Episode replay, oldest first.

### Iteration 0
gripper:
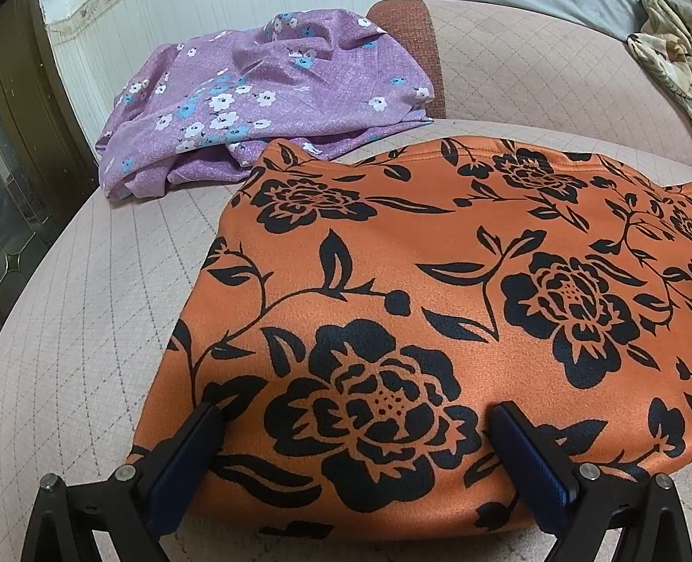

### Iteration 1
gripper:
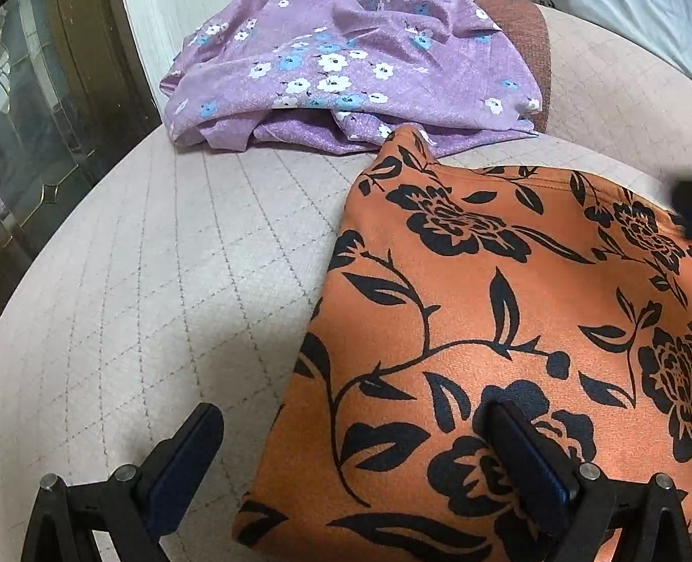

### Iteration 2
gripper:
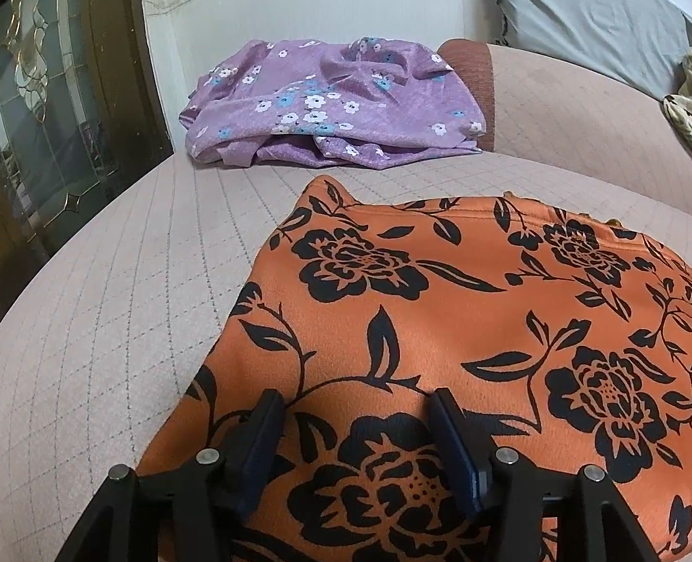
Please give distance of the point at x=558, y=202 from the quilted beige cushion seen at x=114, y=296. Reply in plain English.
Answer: The direct distance between the point at x=558, y=202 and the quilted beige cushion seen at x=114, y=296 works out to 0.470 m.
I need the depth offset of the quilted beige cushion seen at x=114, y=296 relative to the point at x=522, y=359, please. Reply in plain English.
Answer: Taking the point at x=522, y=359 as the reference, the quilted beige cushion seen at x=114, y=296 is farther away by 0.097 m.
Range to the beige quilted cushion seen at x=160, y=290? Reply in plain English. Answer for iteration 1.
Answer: The z-distance from the camera to the beige quilted cushion seen at x=160, y=290 is 0.183 m.
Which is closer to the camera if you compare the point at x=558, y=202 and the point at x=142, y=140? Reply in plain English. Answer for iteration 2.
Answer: Of the point at x=558, y=202 and the point at x=142, y=140, the shallower in depth is the point at x=558, y=202.
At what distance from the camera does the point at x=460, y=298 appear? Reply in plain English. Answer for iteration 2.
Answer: The z-distance from the camera to the point at x=460, y=298 is 0.152 m.
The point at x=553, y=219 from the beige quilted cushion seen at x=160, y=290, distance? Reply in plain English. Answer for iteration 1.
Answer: As the crow flies, the point at x=553, y=219 to the beige quilted cushion seen at x=160, y=290 is 0.263 m.
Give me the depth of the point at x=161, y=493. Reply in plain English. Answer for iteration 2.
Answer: From the lens, the point at x=161, y=493 is about 0.057 m away.
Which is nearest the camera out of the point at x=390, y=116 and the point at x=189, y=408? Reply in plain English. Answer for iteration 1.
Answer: Of the two, the point at x=390, y=116 and the point at x=189, y=408, the one nearest the camera is the point at x=189, y=408.
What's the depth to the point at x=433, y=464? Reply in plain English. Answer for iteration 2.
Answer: Seen from the camera, the point at x=433, y=464 lies at a depth of 0.094 m.
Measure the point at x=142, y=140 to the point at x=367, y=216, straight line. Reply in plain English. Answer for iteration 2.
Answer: The direct distance between the point at x=142, y=140 and the point at x=367, y=216 works out to 0.936 m.
